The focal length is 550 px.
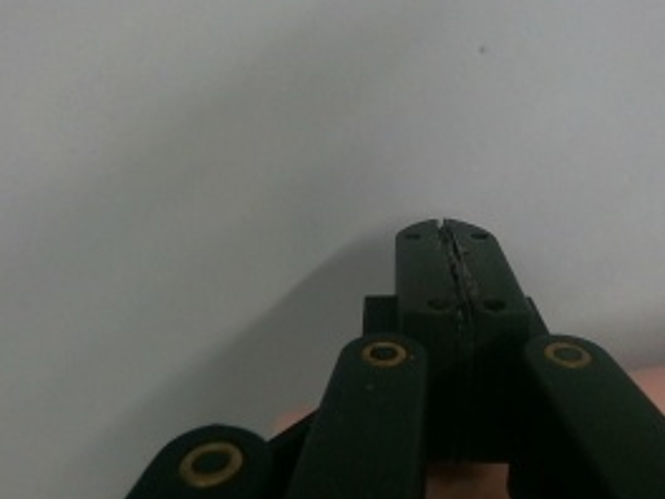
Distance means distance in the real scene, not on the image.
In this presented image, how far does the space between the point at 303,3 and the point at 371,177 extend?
47 mm

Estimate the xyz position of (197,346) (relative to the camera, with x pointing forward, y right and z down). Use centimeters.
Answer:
(12.1, -2.8, 2.0)

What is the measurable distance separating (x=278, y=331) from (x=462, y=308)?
5.1 cm

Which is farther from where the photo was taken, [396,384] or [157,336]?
[157,336]

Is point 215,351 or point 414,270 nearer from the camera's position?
point 414,270

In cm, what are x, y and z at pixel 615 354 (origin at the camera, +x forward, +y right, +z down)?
(10.9, 6.0, 2.2)

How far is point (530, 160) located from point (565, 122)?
0.012 m

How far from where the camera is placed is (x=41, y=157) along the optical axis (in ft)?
0.435

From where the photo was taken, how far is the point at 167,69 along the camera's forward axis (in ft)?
0.435

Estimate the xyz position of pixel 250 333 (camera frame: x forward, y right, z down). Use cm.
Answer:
(12.0, -1.7, 1.8)

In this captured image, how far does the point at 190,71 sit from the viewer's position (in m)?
0.132

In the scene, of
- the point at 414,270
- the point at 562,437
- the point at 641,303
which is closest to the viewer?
the point at 562,437

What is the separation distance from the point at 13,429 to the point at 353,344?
8.6 cm

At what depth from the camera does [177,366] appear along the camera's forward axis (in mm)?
120

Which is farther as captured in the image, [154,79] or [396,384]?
[154,79]

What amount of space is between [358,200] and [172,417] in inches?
2.37

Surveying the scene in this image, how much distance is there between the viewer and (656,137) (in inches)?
4.51

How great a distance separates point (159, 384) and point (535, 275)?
83mm

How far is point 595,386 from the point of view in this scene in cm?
6.4

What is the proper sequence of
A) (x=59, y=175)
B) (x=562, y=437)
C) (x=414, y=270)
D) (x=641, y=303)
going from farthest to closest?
(x=59, y=175) > (x=641, y=303) > (x=414, y=270) > (x=562, y=437)

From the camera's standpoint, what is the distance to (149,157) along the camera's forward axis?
0.129 metres

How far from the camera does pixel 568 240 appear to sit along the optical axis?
11.4cm

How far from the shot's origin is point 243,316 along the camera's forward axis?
0.395 ft
